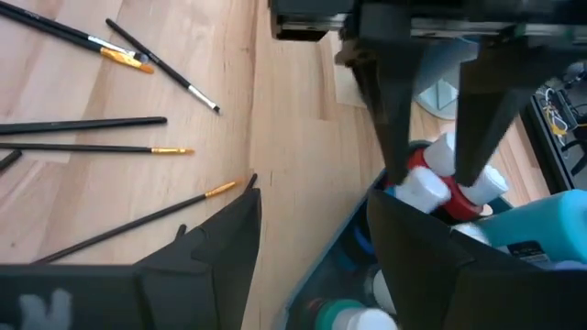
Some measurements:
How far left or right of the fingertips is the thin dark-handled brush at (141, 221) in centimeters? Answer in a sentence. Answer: The sideways correction needed to align the end effector with the thin dark-handled brush at (141, 221) is 12.3 centimetres left.
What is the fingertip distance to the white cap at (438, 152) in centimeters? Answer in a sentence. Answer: From the fingertips, the distance to the white cap at (438, 152) comes to 13.5 centimetres.
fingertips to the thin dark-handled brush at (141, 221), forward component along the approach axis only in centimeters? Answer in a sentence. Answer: Looking down the gripper's axis, the fingertips are behind the thin dark-handled brush at (141, 221) by 9.7 centimetres.
